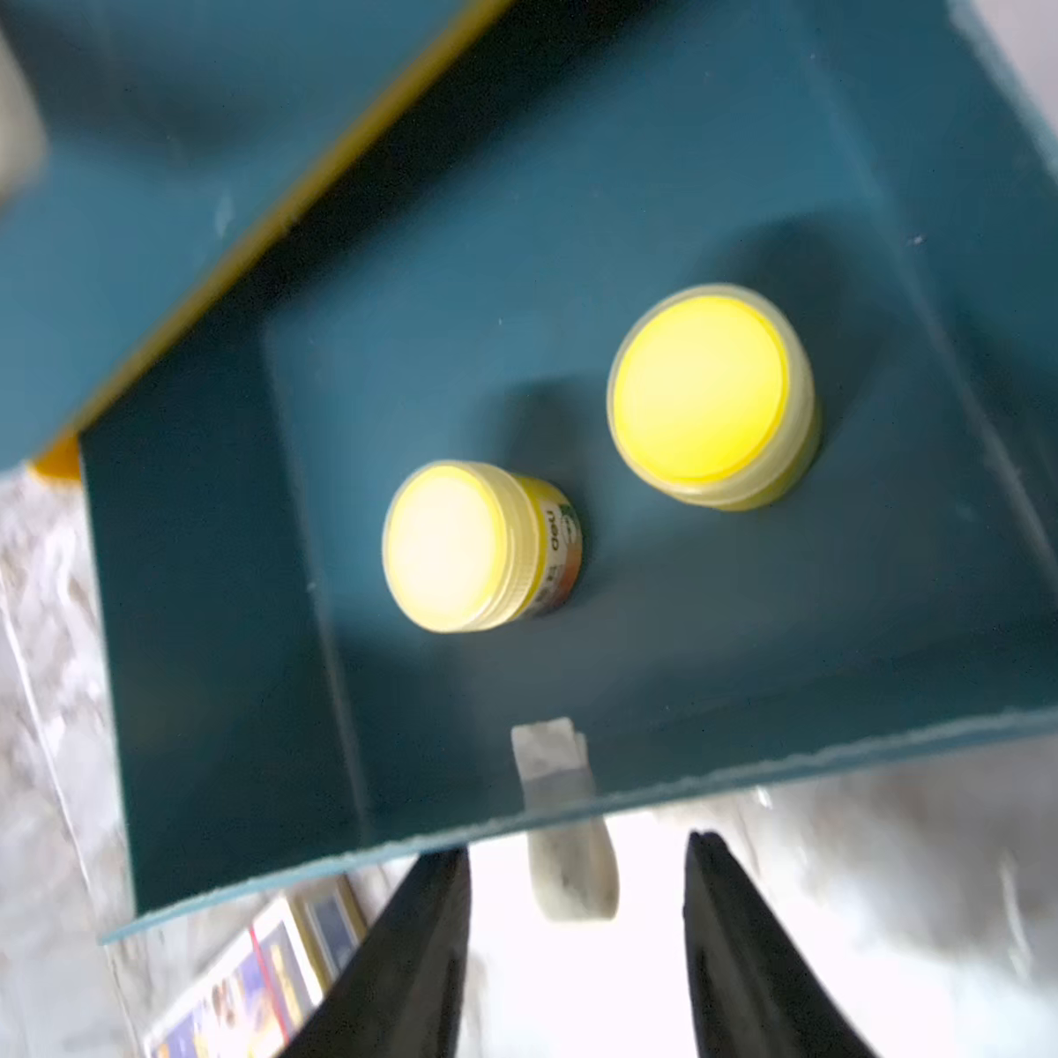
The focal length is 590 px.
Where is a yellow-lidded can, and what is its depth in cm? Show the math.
Position in the image: (709, 387)
Edges: (608, 418), (812, 382)
Span in the image = sqrt((812 - 608)^2 + (418 - 382)^2) = 207 px
Actual span ≈ 3.4 cm
Distance from the camera = focal length * actual span / span in the image = 590 * 3.4 / 207 = 9.7 cm
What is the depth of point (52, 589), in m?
0.28
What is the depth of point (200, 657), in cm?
14.3
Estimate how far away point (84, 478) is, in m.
0.14
